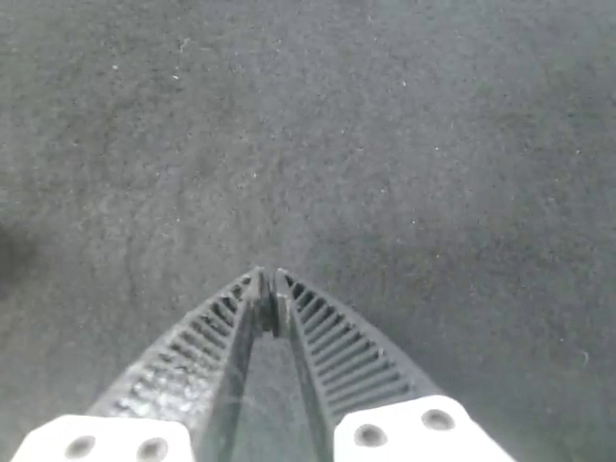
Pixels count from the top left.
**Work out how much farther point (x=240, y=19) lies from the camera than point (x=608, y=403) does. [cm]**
Roughly 4.1 cm.

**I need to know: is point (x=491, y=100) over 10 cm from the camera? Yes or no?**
Yes.

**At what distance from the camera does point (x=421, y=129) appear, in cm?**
Roughly 16.0 cm.

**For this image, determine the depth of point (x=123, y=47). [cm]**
Roughly 18.0 cm.

